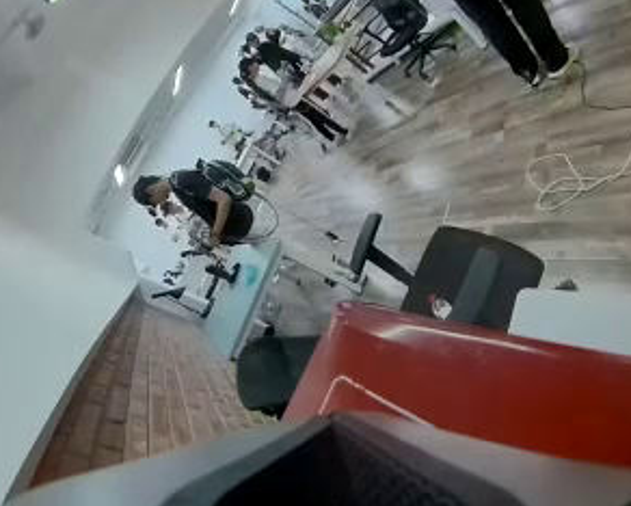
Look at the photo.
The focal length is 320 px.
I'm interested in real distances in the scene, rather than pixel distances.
Measured point to point, the spot at pixel (422,178) and the spot at pixel (173,78) are 9.9 ft apart.
Along the camera's viewing axis, the spot at pixel (61,16) is 7.5 ft out.
Looking at the spot at pixel (493,154) and the spot at pixel (422,178), the camera sits closer to the spot at pixel (493,154).
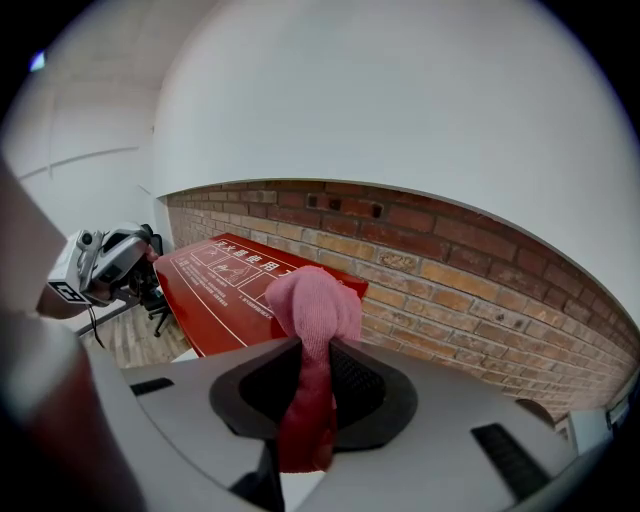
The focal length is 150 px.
Measured point to point, the spot at pixel (199,208) and the spot at pixel (276,240) are 2.7 ft apart.
Along the camera's viewing axis, the spot at pixel (201,343) is 0.4 ft out.
Looking at the spot at pixel (199,208) and the spot at pixel (267,153), the camera sits closer to the spot at pixel (267,153).
